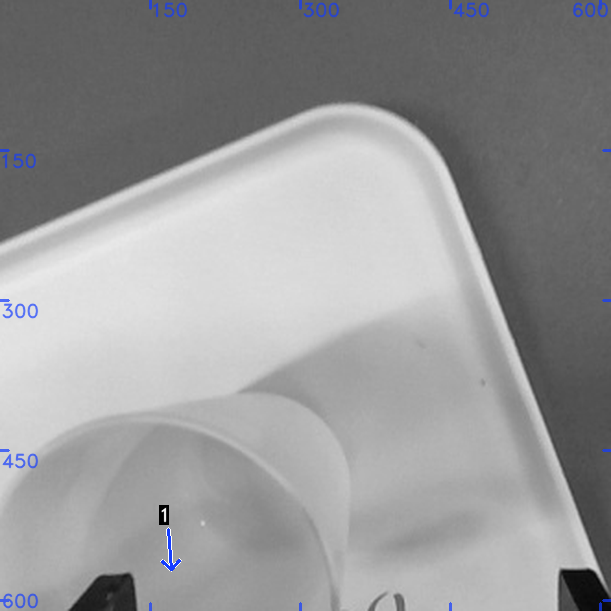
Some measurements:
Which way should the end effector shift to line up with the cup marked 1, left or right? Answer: Left
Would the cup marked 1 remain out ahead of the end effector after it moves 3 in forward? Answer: No
